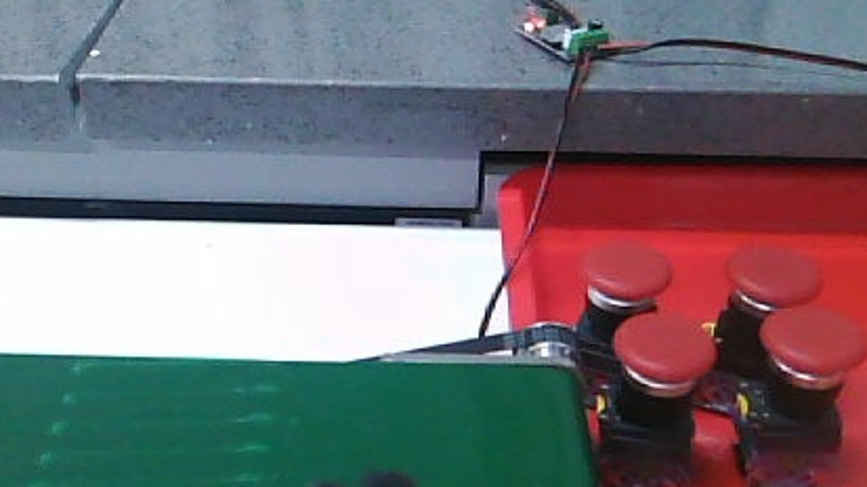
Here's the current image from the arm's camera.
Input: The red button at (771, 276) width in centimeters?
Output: 4 centimeters
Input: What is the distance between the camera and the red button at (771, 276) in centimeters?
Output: 43 centimeters
